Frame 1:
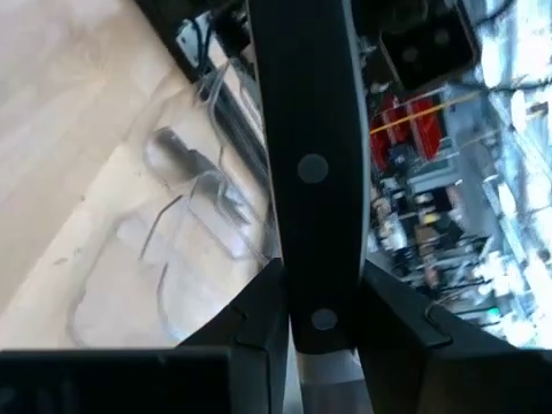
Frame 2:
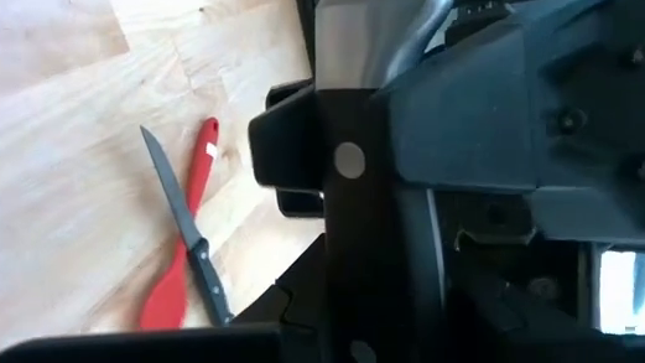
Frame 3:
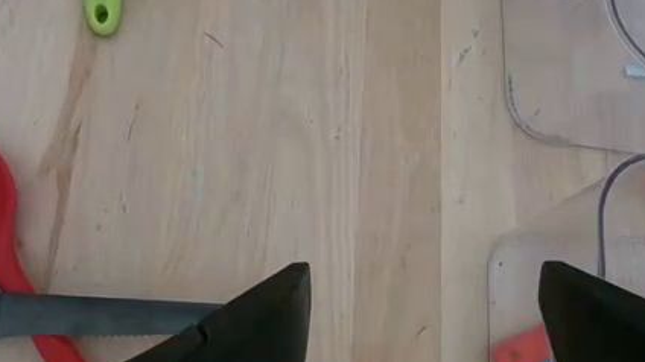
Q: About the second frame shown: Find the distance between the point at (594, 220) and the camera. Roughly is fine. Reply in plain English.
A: The depth is 9 cm.
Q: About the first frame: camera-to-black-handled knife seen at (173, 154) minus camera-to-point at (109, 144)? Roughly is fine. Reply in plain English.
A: It's 9 cm farther away.
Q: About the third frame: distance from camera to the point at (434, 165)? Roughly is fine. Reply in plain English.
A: It's roughly 28 cm from the lens.
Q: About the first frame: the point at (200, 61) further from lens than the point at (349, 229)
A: yep
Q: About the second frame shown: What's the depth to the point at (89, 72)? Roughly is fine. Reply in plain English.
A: I'd estimate 27 cm.
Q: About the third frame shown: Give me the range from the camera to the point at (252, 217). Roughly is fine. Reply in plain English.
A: Roughly 25 cm.
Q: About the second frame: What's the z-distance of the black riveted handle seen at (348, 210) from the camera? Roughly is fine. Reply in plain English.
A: The black riveted handle seen at (348, 210) sits about 7 cm away.
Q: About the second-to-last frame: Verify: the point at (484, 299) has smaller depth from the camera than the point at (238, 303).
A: yep
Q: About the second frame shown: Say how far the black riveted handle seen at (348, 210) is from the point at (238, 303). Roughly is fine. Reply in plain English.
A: roughly 37 cm
